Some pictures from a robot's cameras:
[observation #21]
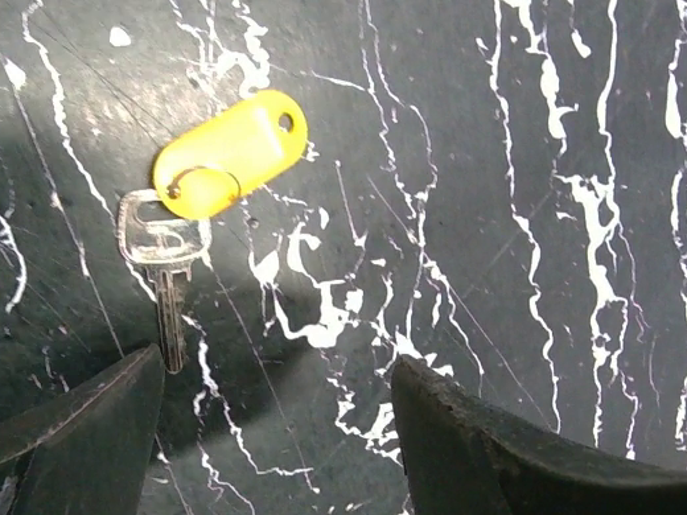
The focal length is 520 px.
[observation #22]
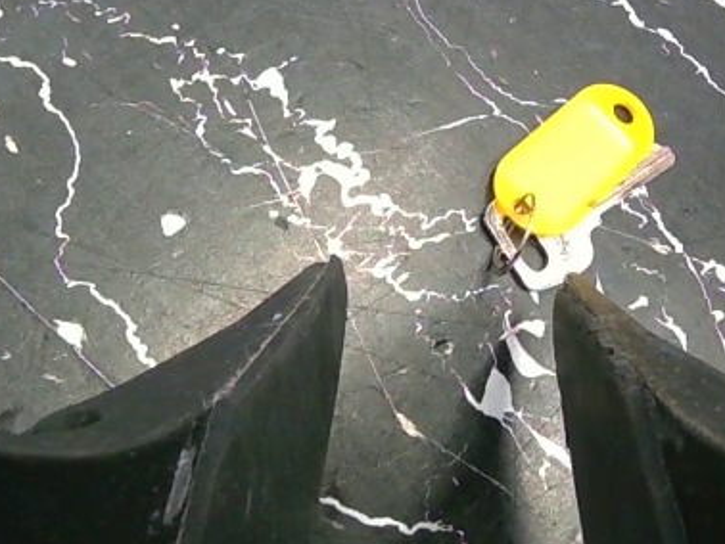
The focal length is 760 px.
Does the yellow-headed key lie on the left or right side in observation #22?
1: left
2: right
2
